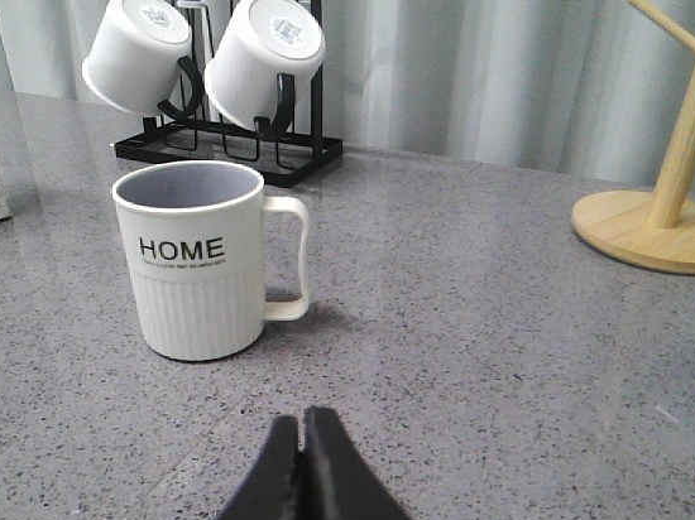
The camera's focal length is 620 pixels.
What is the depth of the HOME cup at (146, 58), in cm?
61.4
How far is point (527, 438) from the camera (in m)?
0.30
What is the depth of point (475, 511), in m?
0.27
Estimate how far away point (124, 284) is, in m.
0.45
